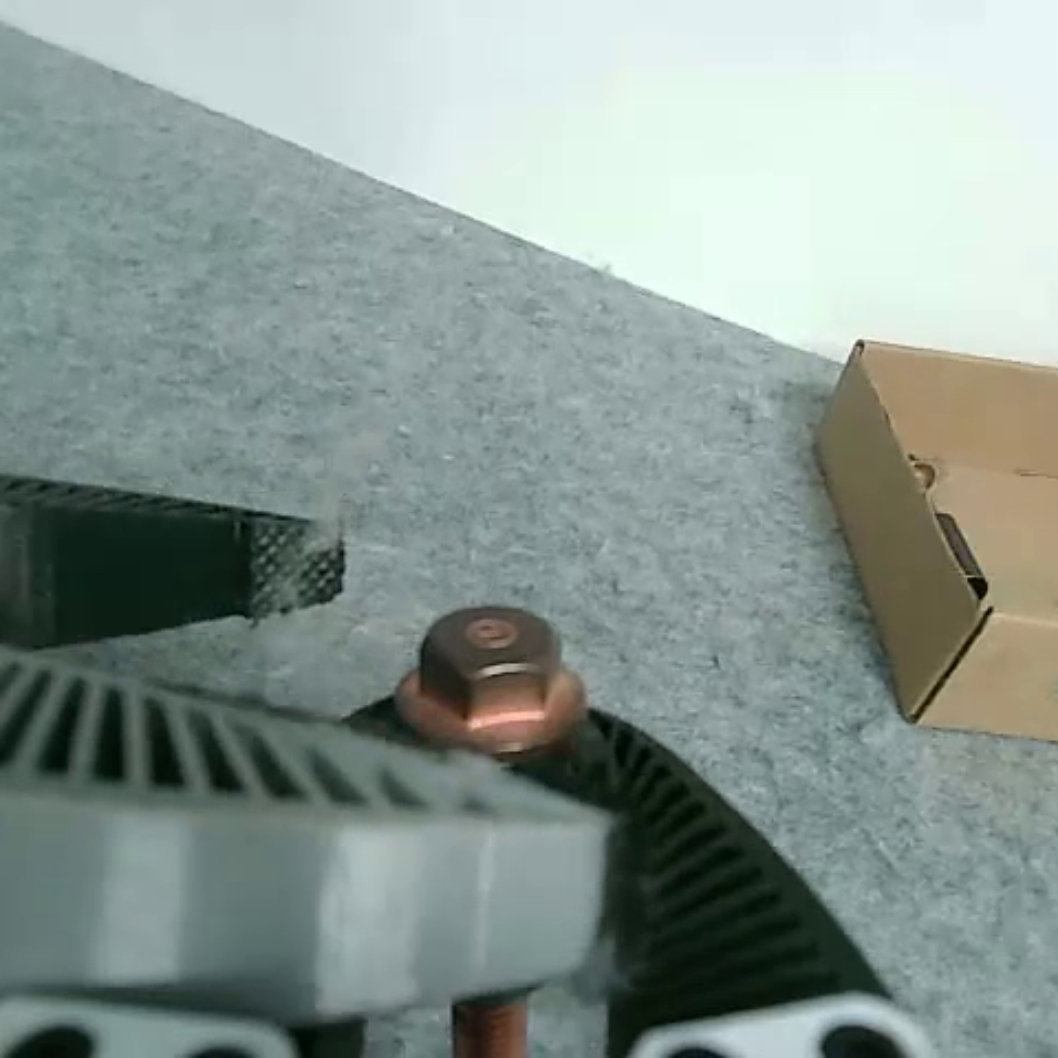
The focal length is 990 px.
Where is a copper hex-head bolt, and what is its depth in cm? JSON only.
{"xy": [490, 688], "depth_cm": 10.3}
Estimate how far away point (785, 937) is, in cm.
8.5
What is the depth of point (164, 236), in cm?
46.3
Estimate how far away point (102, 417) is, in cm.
35.3
